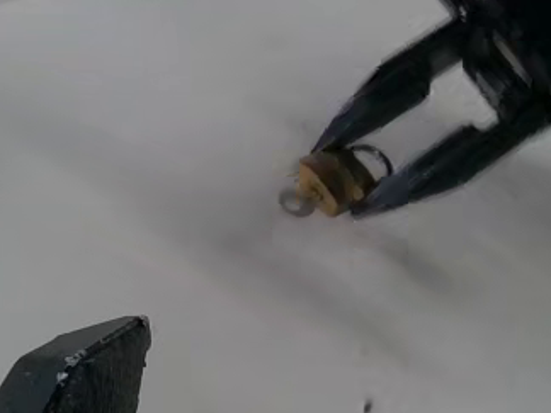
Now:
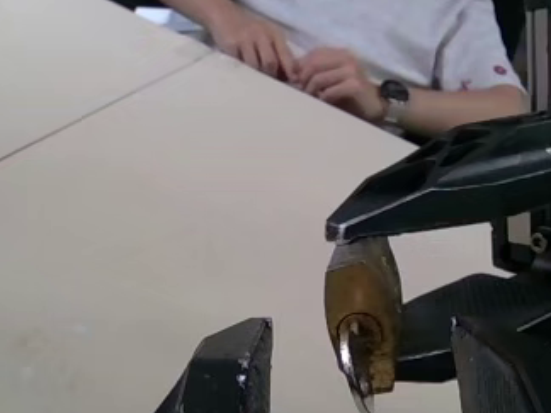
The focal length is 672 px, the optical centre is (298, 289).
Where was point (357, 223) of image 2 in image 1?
moved
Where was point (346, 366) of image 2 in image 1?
moved
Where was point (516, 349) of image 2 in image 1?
on the gripper
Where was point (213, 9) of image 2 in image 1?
out of view
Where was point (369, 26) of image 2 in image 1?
out of view
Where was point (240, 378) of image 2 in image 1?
on the gripper
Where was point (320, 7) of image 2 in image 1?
out of view
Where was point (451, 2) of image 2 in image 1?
out of view
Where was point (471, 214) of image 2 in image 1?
on the gripper
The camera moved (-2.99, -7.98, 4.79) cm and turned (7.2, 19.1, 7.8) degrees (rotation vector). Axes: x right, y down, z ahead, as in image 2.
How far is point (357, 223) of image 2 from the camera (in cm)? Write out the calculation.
Match in image 1: it moved, so can't triangulate
Depth ≈ 11.1 cm
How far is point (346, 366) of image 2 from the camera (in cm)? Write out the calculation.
Match in image 1: it moved, so can't triangulate
Depth ≈ 11.6 cm
